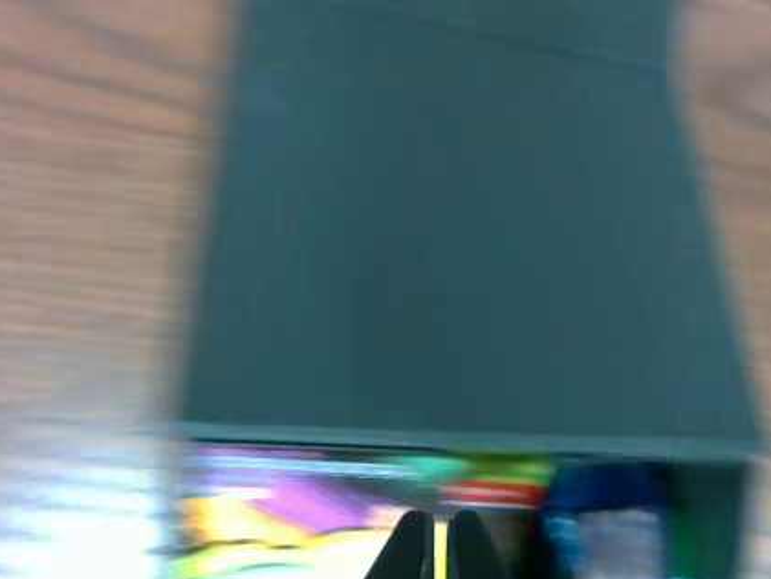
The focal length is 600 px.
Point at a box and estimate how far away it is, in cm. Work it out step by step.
Location: (462, 299)
Endpoints: (204, 263), (736, 338)
Apparent size = √((736 − 204)² + (338 − 263)²) = 537 px
Real size ≈ 19.0 cm
Depth = focal length × real size / apparent size = 600 × 19.0 / 537 = 21.2 cm
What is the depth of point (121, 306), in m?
0.229
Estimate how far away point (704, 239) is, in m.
0.241
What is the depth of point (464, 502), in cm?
24.3
